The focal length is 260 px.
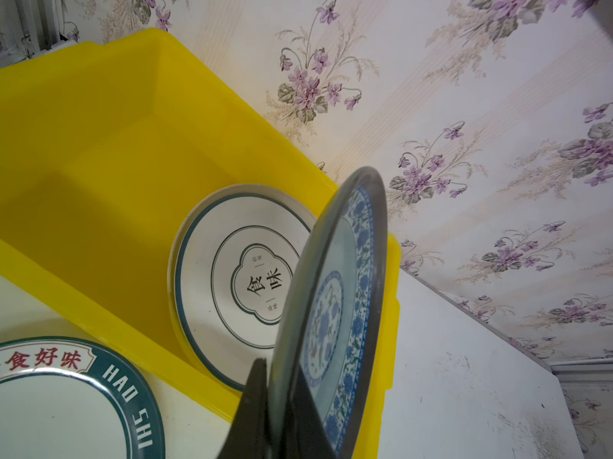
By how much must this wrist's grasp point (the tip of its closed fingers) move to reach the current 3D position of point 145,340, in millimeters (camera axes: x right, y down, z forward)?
(-85, 13, 51)

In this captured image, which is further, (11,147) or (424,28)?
(424,28)

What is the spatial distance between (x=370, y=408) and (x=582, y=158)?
0.395 metres

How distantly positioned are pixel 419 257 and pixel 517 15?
13.73 inches

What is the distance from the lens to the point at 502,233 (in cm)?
46.8

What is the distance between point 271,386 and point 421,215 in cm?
44.2

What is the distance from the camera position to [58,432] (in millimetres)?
166

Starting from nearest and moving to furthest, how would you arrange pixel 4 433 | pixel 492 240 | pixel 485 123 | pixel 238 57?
1. pixel 4 433
2. pixel 238 57
3. pixel 485 123
4. pixel 492 240

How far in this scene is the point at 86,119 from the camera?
22.1 centimetres

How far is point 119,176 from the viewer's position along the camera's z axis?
257 mm

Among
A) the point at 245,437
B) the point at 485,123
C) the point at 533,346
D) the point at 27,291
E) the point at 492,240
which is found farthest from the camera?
the point at 533,346

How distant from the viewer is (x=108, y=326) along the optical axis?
137 mm

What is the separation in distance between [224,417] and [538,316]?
698 mm

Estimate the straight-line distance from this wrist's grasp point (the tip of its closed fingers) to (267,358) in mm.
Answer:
159

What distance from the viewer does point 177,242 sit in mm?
221

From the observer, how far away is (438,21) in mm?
287

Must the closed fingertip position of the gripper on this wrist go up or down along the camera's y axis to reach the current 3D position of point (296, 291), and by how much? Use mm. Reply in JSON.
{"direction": "up", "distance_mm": 33}

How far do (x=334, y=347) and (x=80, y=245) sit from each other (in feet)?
0.772

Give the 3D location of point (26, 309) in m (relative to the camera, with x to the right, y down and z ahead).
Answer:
(-0.223, 0.060, 0.180)

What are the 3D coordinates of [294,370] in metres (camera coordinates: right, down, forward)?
(-0.004, 0.036, 0.071)

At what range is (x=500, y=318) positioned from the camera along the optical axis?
24.87 inches

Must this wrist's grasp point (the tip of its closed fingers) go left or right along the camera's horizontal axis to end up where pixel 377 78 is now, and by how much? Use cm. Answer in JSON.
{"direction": "right", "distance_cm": 9.7}

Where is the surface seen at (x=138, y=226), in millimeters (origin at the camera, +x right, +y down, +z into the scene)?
(-176, -3, 250)

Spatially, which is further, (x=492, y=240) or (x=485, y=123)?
(x=492, y=240)

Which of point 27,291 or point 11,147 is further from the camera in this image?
point 11,147

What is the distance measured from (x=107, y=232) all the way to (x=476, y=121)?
0.443 meters

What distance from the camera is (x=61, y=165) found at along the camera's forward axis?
22.4 centimetres
